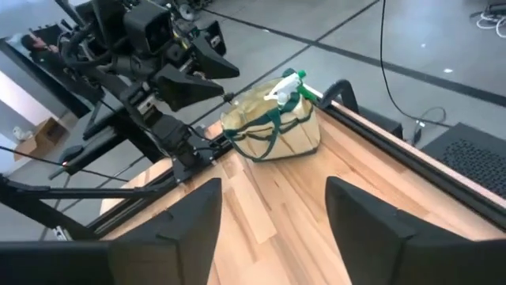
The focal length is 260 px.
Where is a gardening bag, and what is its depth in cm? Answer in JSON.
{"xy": [272, 126], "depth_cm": 50.5}
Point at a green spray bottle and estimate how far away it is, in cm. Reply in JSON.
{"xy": [288, 85], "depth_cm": 50.2}
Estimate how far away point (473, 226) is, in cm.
34.2
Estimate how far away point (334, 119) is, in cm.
61.6
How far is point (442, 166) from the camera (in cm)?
40.6
